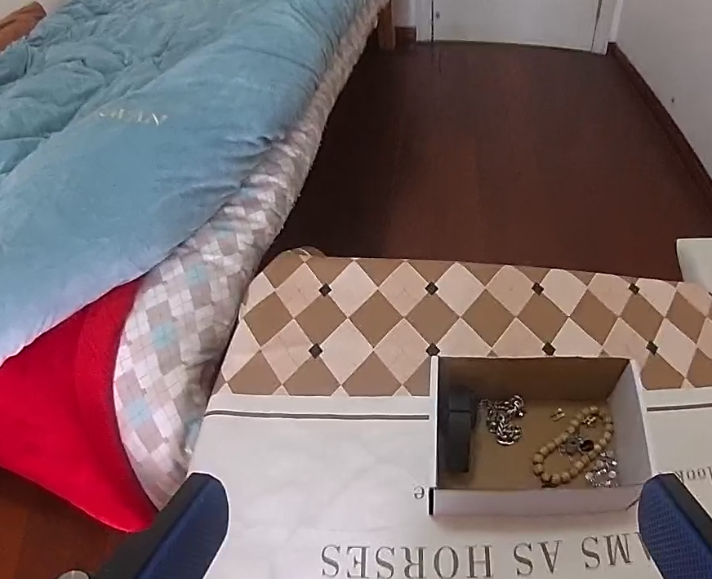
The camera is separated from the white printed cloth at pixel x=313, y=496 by 42.3 centimeters.
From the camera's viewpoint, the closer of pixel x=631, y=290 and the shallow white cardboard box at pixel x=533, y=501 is the shallow white cardboard box at pixel x=533, y=501.
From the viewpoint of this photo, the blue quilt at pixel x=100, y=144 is 54.2 centimeters away.
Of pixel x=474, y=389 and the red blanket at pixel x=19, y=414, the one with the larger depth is the red blanket at pixel x=19, y=414.
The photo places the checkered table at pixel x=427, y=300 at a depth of 56.0 centimeters.
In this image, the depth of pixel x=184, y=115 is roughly 60.0 centimeters.
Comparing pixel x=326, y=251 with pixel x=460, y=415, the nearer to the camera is pixel x=460, y=415.
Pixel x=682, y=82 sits 140.3 centimeters from the camera.
